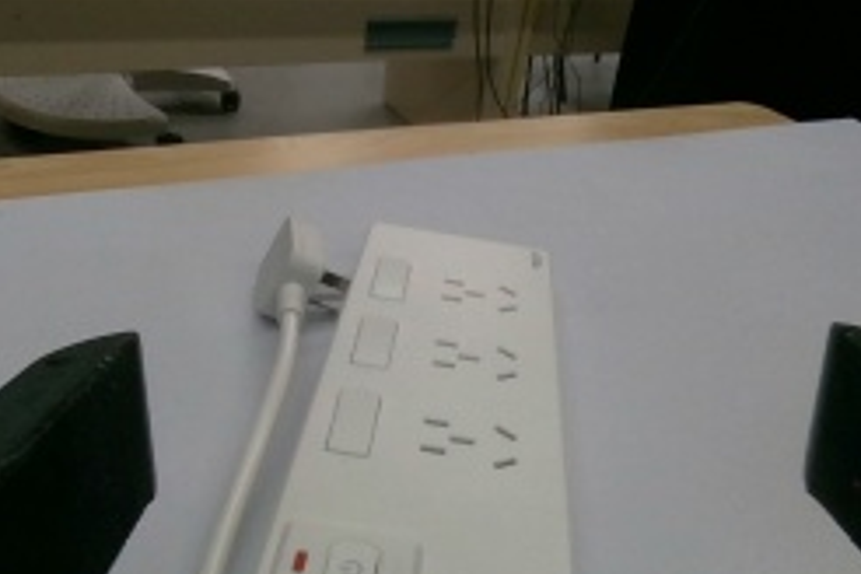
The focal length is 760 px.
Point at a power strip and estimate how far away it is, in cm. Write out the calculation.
Location: (425, 460)
Edges: (301, 441), (566, 507)
Apparent span = sqrt((566 - 301)**2 + (507 - 441)**2) = 273 px
True span ~ 8.3 cm
Distance = focal length * true span / apparent span = 760 * 8.3 / 273 = 23.1 cm
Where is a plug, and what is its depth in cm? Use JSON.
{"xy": [288, 278], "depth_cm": 30.9}
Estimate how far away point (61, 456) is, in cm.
7.8
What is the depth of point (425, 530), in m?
0.215
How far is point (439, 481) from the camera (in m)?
0.231
